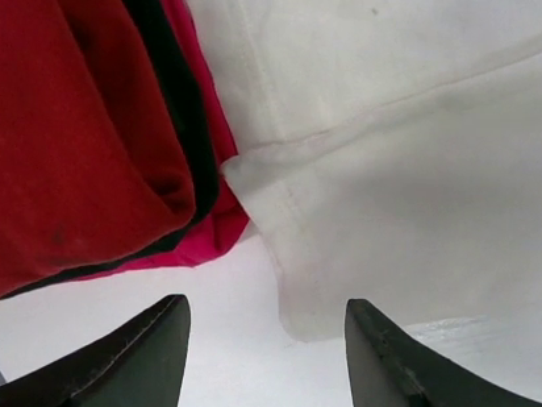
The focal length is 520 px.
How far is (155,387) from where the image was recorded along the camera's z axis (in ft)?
0.378

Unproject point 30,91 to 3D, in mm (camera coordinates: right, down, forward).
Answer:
(-59, -27, 130)

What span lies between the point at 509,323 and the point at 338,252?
66 millimetres

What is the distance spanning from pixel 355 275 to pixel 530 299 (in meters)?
0.062

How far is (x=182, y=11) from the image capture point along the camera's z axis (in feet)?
0.599

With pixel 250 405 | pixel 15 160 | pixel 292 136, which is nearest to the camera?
pixel 15 160

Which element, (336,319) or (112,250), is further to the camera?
(336,319)

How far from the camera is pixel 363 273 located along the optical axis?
194 mm

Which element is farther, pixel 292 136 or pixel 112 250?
pixel 292 136

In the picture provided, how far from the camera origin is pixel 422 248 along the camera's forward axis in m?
0.182

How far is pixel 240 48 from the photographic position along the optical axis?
18.5 centimetres

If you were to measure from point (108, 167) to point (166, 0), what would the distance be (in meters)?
0.077

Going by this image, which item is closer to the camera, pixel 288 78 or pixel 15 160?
pixel 15 160

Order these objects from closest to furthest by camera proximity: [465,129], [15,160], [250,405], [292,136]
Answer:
1. [15,160]
2. [465,129]
3. [292,136]
4. [250,405]

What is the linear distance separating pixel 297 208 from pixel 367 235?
0.028m

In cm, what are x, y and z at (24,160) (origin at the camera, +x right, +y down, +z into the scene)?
(-6.3, -1.1, 13.4)

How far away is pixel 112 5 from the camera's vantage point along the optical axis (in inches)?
5.82

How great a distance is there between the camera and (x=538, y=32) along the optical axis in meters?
0.151

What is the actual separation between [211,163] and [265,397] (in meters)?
0.119

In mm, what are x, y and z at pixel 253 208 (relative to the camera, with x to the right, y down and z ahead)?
(-7, 2, 203)

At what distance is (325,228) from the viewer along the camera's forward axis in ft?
0.640

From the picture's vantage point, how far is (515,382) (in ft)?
0.595

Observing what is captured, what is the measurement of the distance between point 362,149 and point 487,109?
4.2cm
